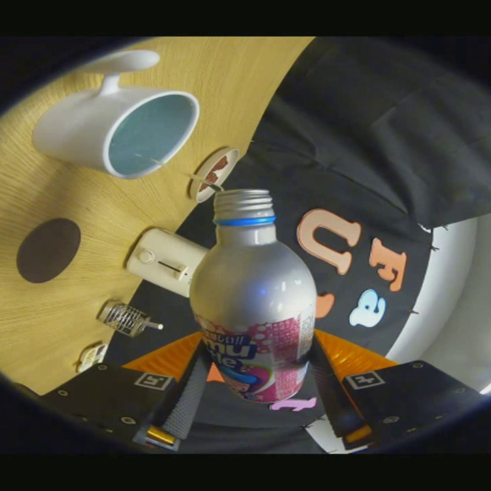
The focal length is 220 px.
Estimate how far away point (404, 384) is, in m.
0.06
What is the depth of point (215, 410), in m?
0.72
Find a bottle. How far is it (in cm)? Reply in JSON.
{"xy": [252, 285], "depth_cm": 9.4}
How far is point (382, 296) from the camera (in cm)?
92.7
